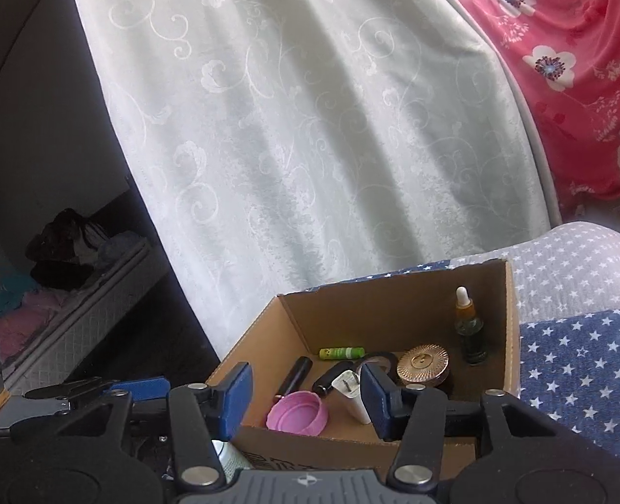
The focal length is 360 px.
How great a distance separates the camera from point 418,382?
32.8cm

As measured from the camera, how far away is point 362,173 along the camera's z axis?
995 mm

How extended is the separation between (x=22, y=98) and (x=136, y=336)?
2190 millimetres

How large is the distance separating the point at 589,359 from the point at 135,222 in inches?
98.19

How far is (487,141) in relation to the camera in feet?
3.184

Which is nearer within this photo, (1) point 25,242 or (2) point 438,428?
(2) point 438,428

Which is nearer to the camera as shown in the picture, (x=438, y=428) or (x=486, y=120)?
(x=438, y=428)

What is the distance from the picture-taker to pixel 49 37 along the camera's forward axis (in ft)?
5.822

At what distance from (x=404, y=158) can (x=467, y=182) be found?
0.229m

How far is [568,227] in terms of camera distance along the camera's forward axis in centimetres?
51.7

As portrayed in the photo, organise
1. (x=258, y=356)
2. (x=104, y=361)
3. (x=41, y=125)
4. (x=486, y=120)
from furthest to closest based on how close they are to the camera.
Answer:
(x=41, y=125) > (x=104, y=361) > (x=486, y=120) > (x=258, y=356)

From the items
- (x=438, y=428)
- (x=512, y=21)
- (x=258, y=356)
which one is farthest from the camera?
(x=512, y=21)

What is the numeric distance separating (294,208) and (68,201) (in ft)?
8.401

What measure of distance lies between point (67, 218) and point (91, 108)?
0.855m

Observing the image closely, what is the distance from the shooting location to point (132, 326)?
2022 millimetres

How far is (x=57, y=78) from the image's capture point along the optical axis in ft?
6.365

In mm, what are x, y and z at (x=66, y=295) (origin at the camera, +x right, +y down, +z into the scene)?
(-1602, 253, 2005)

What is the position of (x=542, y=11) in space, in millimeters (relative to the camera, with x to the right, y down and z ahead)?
(886, -952, 962)

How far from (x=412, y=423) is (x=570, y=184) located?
4.675 ft

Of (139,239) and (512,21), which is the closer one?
(512,21)

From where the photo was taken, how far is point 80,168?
2.254m

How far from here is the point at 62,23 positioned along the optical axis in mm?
1711

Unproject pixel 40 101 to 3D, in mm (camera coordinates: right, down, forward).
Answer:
(-2049, -1212, 2056)
